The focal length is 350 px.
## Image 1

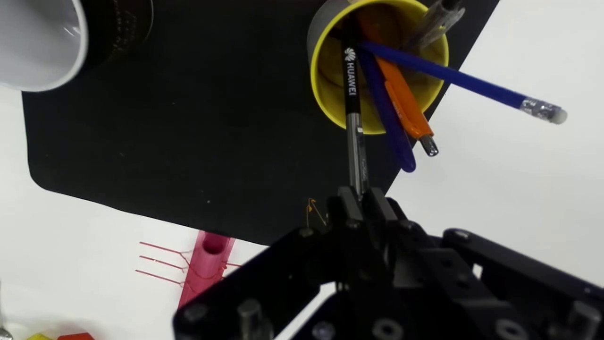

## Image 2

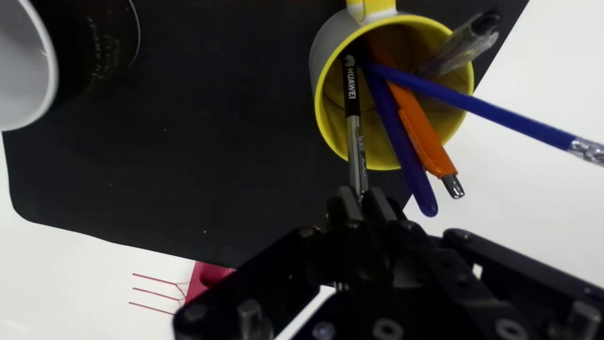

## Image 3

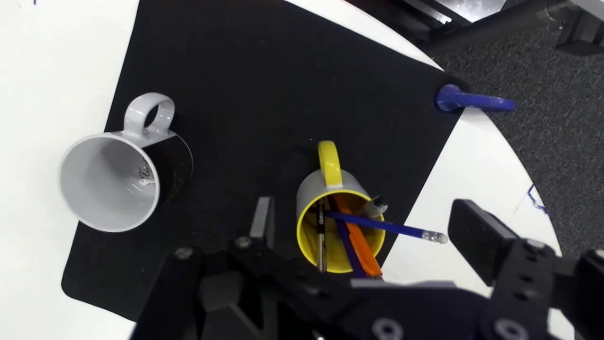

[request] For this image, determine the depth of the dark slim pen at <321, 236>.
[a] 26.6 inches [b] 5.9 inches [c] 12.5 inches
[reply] c
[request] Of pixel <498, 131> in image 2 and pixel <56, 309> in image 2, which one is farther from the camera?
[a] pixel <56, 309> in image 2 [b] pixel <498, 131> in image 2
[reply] a
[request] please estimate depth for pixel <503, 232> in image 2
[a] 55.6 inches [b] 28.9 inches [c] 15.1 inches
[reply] c
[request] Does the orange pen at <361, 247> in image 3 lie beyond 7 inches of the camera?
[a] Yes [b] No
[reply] a
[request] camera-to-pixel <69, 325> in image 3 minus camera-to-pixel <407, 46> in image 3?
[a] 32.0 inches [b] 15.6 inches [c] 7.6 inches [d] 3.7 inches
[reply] d
